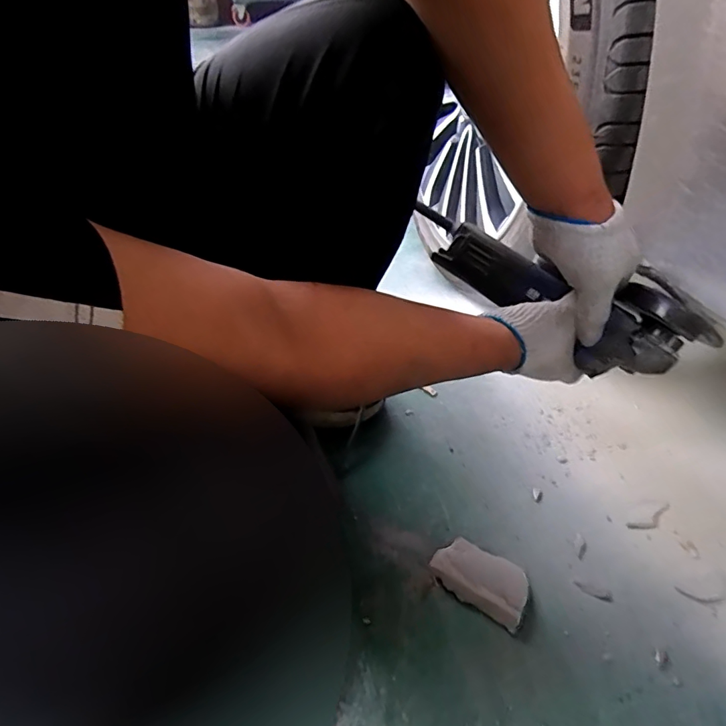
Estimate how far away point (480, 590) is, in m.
0.50
